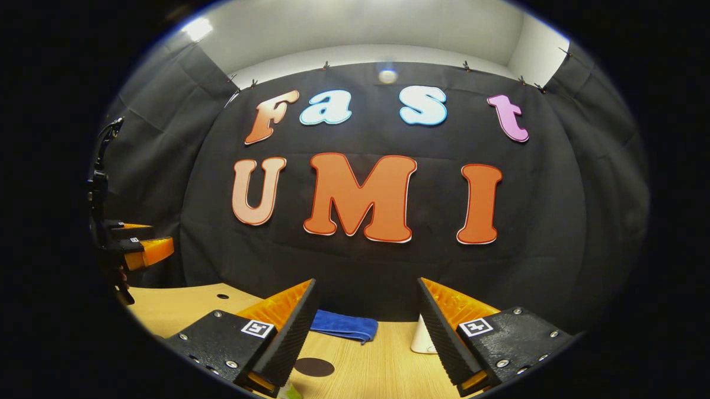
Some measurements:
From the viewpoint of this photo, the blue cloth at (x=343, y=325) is 46.9 cm away.
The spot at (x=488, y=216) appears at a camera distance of 49.5 cm.
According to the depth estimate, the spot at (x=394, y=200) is 56.5 cm from the camera.
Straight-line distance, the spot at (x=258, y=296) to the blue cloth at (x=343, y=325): 39.6 cm.
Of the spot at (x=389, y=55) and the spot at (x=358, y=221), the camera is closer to the spot at (x=358, y=221).
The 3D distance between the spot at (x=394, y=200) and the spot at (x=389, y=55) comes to 100.5 cm.
